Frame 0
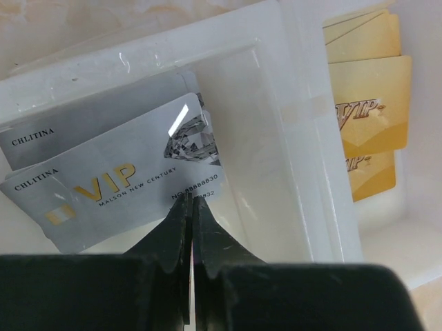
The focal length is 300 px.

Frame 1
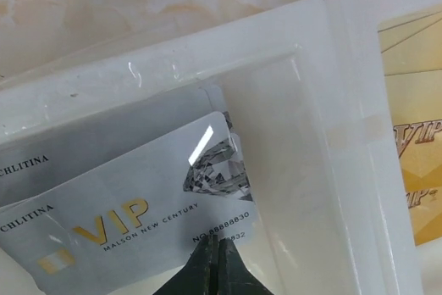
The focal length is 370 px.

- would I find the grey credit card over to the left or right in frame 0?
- Left.
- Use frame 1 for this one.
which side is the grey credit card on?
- Left.
